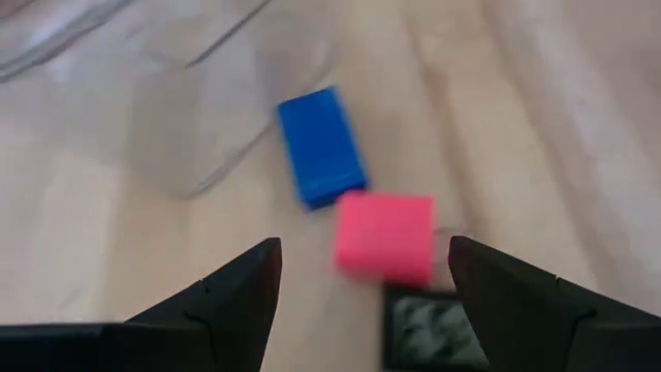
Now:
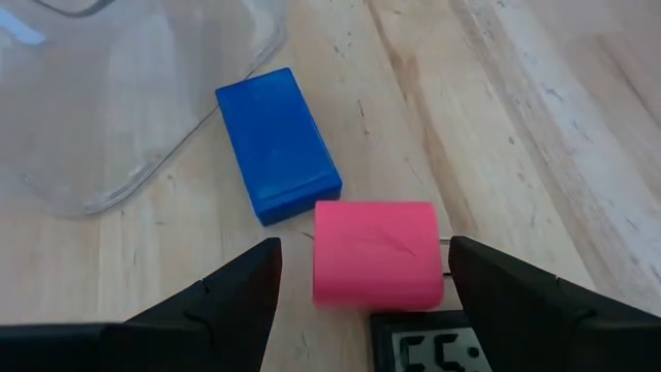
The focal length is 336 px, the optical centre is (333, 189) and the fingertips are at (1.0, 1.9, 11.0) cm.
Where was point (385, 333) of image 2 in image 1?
[395, 298]
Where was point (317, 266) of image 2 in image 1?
[340, 244]
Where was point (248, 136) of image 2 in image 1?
[298, 142]
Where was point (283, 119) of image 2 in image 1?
[325, 129]
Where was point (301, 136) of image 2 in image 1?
[338, 143]
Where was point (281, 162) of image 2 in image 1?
[322, 163]
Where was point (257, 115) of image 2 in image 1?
[306, 125]
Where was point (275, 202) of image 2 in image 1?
[315, 193]
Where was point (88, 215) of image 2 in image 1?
[185, 196]
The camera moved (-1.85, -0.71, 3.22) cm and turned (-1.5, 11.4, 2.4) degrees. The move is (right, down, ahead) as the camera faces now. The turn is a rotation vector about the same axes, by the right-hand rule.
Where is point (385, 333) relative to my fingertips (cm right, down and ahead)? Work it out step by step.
Match in image 1: (395, 298)
Lens distortion: small
With the camera's turn undone = (395, 298) rotated by (1.5, -11.4, -2.4) degrees = (331, 285)
Parallax in x = 331 − 385 = -54 px
Pixels from centre = 331 − 333 = -2 px
Depth = (focal length × move right − pixels from centre × move ahead) / parallax = (336 × (-1.85) − (-2) × 3.22) / (-54) = (-621.6 − (-6.44)) / (-54) = -615.16 / (-54) = 11.4 cm
Right of the camera = (x − centre x) × depth / focal length = (385 − 333) × 11.4 / 336 = 1.8 cm
Down from the camera = (y − centre y) × depth / focal length = (333 − 189) × 11.4 / 336 = 4.9 cm
Offset = (right, down, depth) − fingertips = (1.8, 4.9, 11.4) − (1.0, 1.9, 11.0) = (0.8, 3.0, 0.4) cm
Between the fingers? no
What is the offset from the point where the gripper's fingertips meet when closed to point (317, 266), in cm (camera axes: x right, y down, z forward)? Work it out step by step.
Match in image 1: (340, 244)
Lens distortion: small
With the camera's turn undone = (340, 244) rotated by (1.5, -11.4, -2.4) degrees = (275, 237)
Parallax in x = 275 − 317 = -42 px
Pixels from centre = 275 − 333 = -58 px
Depth = (focal length × move right − pixels from centre × move ahead) / parallax = (336 × (-1.85) − (-58) × 3.22) / (-42) = (-621.6 − (-186.76)) / (-42) = -434.84 / (-42) = 10.4 cm
Right of the camera = (x − centre x) × depth / focal length = (317 − 333) × 10.4 / 336 = -0.5 cm
Down from the camera = (y − centre y) × depth / focal length = (266 − 189) × 10.4 / 336 = 2.4 cm
Offset = (right, down, depth) − fingertips = (-0.5, 2.4, 10.4) − (1.0, 1.9, 11.0) = (-1.5, 0.5, -0.6) cm
Between the fingers? yes
